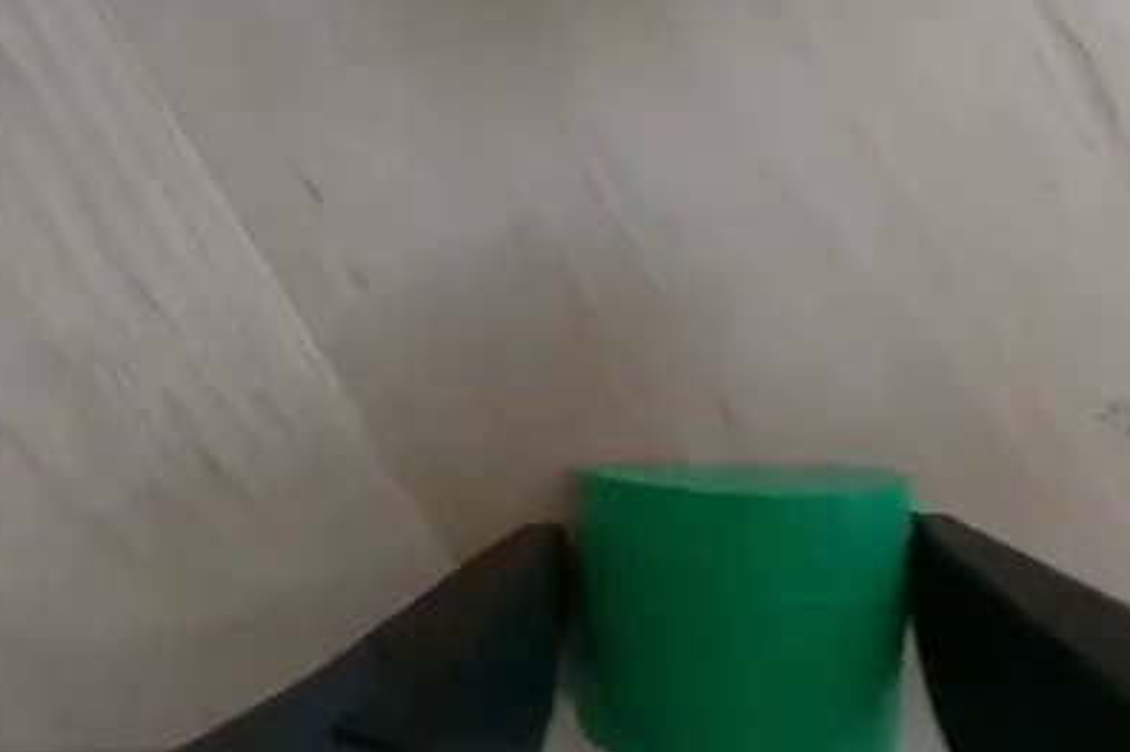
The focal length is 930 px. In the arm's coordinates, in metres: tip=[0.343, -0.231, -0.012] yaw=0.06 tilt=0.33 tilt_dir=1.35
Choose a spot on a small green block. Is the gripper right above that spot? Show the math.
Small green block: at (736, 610)
Going straight down, the gripper lands at: (736, 562)
Error right in the picture ~ -0.003 m
Error up in the picture ~ 0.000 m
Picture right, in the arm's axes = (cos(yaw), sin(yaw)) = (cos(0.06), sin(0.06)) = (0.998, 0.060)
Picture up, in the arm's axes = (-sin(yaw), cos(yaw)) = (-0.060, 0.998)
Move = error right * picture right + error up * picture up = -0.003 * (0.998, 0.060) + 0.000 * (-0.060, 0.998) = (-0.003, 0.000) m
Target = tip + move = (0.343, -0.231) + (-0.003, 0.000) = (0.340, -0.231) m
Distance to move = sqrt((-0.003)**2 + 0.000**2) = 0.003 m
Lined up (within 0.02 m)? 0.003 < 0.02, so yes
